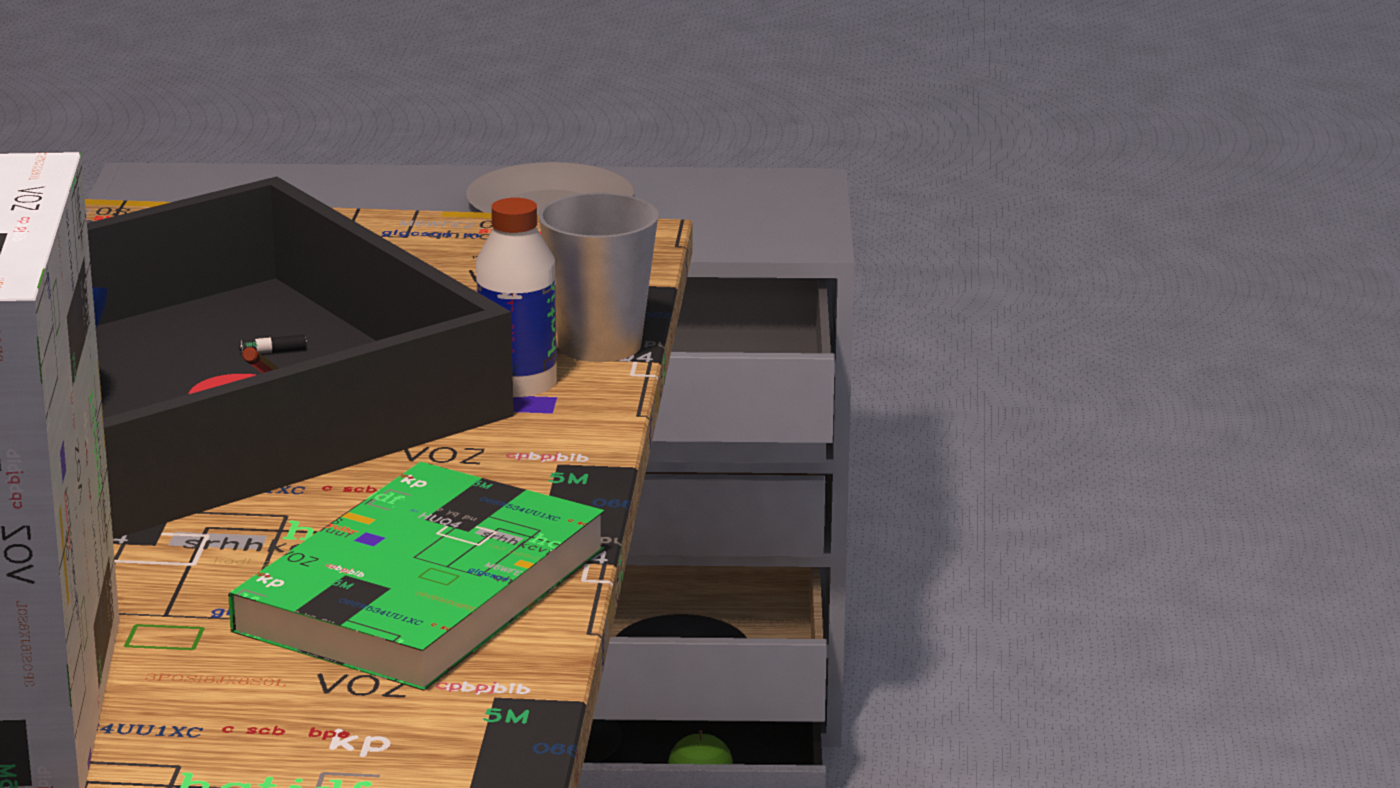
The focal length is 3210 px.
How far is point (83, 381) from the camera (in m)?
1.723
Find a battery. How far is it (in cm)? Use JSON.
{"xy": [275, 344], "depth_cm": 218.4}
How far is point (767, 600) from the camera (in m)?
3.388
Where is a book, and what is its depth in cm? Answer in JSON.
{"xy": [417, 574], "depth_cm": 185.4}
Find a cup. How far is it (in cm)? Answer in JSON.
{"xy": [600, 272], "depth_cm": 214.8}
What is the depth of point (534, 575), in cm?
187.2
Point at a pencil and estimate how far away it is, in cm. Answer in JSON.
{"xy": [258, 360], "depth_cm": 202.7}
